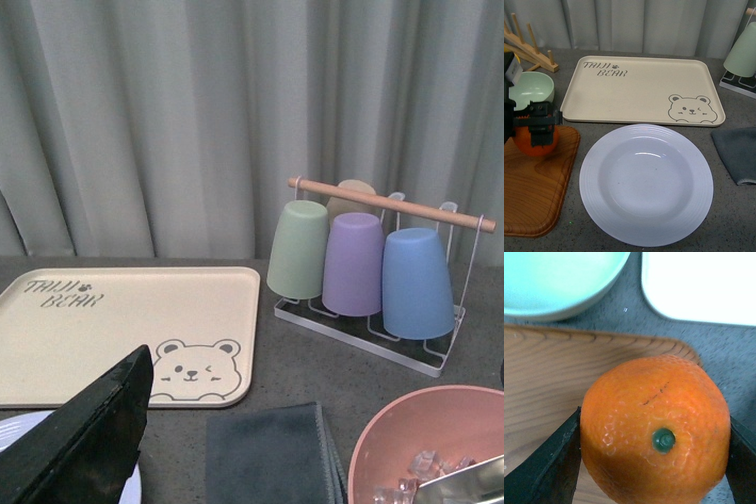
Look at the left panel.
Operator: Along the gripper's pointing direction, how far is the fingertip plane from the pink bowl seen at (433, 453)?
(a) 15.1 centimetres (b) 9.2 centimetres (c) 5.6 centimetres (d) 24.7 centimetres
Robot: (a)
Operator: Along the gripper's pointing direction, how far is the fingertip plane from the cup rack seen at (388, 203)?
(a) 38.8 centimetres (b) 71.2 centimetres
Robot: (a)
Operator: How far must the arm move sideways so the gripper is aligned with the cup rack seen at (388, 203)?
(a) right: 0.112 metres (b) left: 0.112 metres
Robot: (a)
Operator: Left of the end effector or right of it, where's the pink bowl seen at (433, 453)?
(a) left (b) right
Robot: (b)
